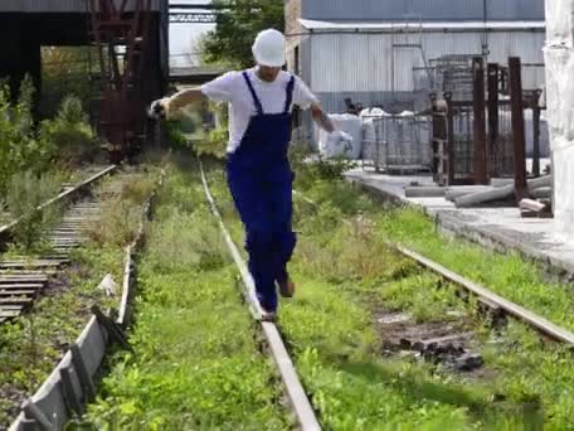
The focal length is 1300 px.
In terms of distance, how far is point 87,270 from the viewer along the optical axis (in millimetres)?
12297

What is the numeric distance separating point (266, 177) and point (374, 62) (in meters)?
34.7

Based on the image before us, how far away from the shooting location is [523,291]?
10445mm

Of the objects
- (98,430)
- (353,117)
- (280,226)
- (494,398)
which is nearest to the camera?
(98,430)

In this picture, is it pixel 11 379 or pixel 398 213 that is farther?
pixel 398 213

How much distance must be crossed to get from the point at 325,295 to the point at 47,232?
5601mm

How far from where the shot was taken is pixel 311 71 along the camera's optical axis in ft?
139

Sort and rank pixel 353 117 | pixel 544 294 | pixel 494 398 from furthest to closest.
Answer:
pixel 353 117, pixel 544 294, pixel 494 398

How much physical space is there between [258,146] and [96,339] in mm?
1553

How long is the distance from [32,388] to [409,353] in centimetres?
259

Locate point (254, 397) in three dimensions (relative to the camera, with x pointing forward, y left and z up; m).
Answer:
(6.48, 0.16, -0.91)

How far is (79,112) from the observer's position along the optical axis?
145ft

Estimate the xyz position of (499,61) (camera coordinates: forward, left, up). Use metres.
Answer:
(42.48, -6.95, 5.05)

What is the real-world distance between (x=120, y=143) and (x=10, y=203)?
18.9 metres

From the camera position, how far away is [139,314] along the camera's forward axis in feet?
30.7

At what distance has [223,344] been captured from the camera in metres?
8.08

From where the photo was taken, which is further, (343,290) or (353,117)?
(353,117)

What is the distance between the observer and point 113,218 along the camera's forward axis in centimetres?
1532

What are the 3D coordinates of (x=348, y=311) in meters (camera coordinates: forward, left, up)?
(9.80, -0.46, -0.73)

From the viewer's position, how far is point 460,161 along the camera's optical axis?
22.4 m

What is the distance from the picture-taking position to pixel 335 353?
7987 millimetres

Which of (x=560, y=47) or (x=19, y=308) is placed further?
(x=560, y=47)

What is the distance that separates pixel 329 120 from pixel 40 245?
19.5 ft
